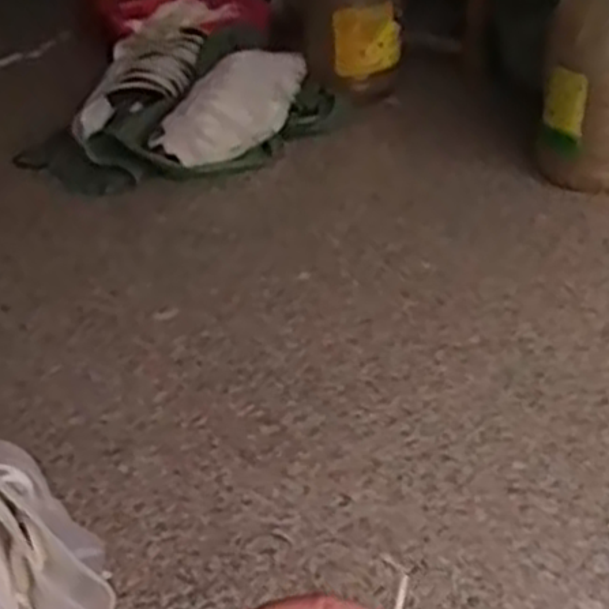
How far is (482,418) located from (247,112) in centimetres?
75.4

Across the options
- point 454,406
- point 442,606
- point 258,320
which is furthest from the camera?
point 258,320

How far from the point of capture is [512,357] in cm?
126.5

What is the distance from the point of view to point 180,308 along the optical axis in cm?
136.9

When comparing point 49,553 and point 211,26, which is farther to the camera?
point 211,26

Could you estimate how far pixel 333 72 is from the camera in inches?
73.65

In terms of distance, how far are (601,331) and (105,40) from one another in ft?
4.51

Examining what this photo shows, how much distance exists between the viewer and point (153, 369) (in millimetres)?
1254

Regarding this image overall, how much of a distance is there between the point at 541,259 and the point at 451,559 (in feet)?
1.98

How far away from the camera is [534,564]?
100.5 centimetres

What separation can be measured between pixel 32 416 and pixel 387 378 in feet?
1.47

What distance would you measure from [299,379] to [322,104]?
78.4cm

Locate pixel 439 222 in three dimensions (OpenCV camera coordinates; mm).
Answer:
(209, -127, 1534)

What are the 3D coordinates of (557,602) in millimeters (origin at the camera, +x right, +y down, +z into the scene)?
(249, 294, 966)

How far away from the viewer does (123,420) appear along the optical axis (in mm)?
1173

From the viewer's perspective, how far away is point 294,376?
1237 mm

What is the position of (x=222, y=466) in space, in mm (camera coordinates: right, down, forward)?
(-95, 189, 1123)

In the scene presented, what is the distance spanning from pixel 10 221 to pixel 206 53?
63.0 centimetres

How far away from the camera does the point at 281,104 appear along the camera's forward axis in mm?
1801

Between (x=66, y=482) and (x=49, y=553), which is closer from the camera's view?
(x=49, y=553)

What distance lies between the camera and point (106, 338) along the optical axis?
1.31 meters

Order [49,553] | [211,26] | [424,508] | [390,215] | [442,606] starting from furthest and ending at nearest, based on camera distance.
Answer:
[211,26] > [390,215] > [424,508] > [442,606] > [49,553]

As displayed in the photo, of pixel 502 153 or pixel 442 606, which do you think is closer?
pixel 442 606
